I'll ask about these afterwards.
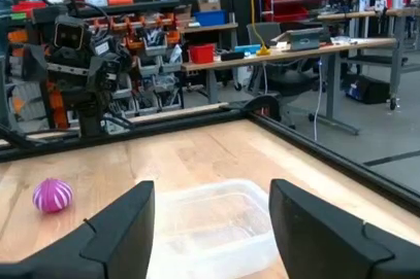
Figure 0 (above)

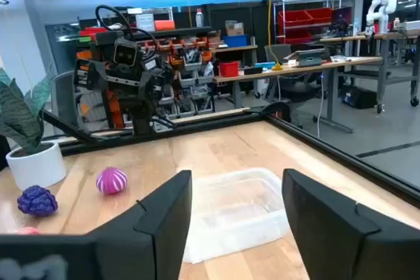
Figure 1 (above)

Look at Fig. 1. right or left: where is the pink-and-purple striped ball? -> left
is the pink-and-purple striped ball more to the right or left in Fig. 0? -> left
